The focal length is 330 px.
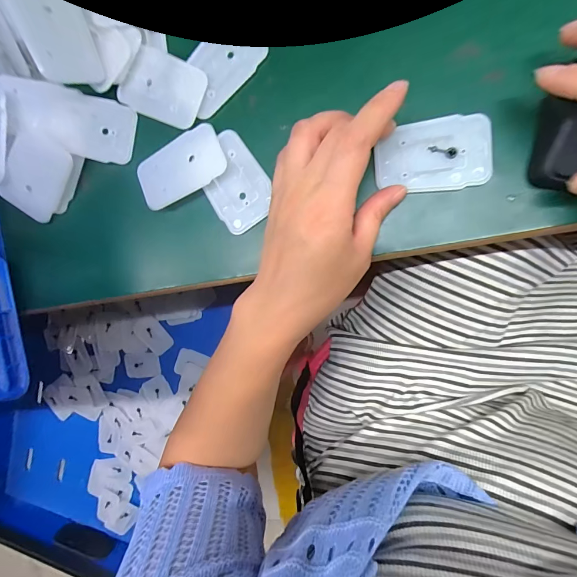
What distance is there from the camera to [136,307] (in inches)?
22.82

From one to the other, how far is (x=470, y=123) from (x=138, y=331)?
56.5 centimetres

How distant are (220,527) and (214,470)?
47mm

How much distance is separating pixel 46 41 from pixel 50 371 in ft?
2.048

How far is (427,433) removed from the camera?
0.939 ft

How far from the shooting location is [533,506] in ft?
0.767

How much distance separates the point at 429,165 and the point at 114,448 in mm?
693

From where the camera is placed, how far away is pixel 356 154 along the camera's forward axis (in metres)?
0.168

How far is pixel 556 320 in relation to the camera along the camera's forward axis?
0.365 meters

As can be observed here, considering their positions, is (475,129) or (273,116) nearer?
(475,129)

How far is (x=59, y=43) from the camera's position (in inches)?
9.06

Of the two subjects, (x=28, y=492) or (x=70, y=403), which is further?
(x=28, y=492)

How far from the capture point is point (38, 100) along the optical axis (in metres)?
0.253

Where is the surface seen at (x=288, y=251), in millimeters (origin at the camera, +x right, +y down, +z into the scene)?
(0, -21, 193)

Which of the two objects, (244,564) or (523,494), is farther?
(523,494)

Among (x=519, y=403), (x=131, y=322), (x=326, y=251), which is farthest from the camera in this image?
(x=131, y=322)

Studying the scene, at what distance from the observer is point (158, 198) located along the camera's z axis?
0.250 m

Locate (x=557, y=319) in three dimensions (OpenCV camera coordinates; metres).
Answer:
(0.296, 0.034, 0.366)

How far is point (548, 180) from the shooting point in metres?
0.193

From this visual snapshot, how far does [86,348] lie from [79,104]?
0.475 metres

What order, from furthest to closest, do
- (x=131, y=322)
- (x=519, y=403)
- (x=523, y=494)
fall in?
(x=131, y=322), (x=519, y=403), (x=523, y=494)

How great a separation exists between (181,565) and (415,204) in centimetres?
25.8

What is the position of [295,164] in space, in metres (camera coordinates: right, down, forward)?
(0.004, -0.073, 0.197)
